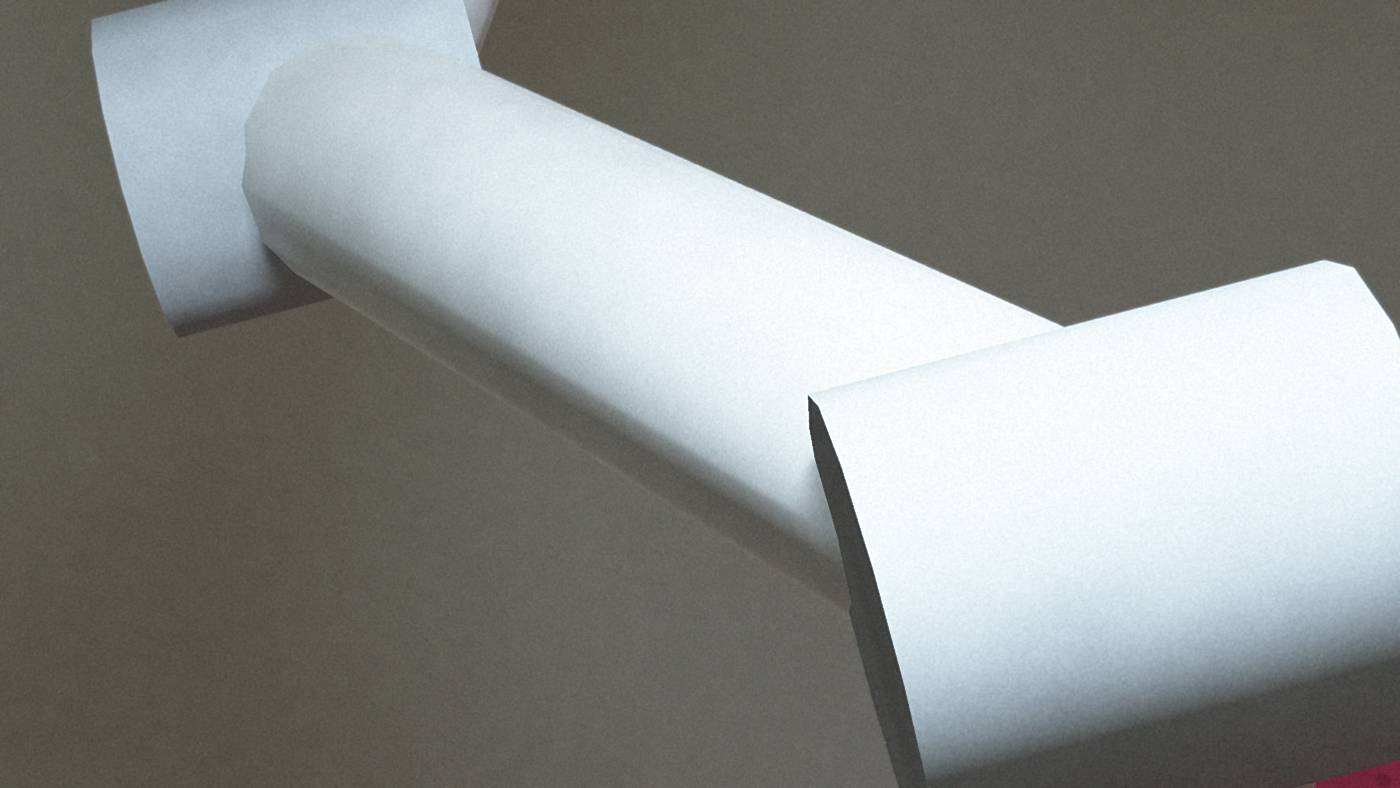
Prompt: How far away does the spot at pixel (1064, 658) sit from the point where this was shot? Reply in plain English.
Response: Seen from the camera, the spot at pixel (1064, 658) lies at a depth of 20.0 inches.

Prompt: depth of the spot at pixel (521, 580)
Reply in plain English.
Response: The spot at pixel (521, 580) sits 71.0 inches from the camera.

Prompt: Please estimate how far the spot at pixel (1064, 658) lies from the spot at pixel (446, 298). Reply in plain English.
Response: Between the spot at pixel (1064, 658) and the spot at pixel (446, 298), the distance is 9.0 inches.

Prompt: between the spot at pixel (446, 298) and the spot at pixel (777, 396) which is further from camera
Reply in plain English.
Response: Comparing how far the spot at pixel (446, 298) and the spot at pixel (777, 396) are from the camera, the farther is the spot at pixel (446, 298).

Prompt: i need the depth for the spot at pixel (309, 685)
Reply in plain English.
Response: The photo places the spot at pixel (309, 685) at a depth of 70.2 inches.

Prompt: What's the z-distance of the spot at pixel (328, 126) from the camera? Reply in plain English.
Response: Looking through the camera, the spot at pixel (328, 126) is about 29.8 inches away.

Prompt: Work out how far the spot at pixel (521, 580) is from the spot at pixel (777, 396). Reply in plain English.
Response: The Euclidean distance from the spot at pixel (521, 580) to the spot at pixel (777, 396) measures 48.2 inches.

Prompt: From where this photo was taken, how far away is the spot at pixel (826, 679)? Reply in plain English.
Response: Measured from the camera, the spot at pixel (826, 679) is 69.0 inches away.

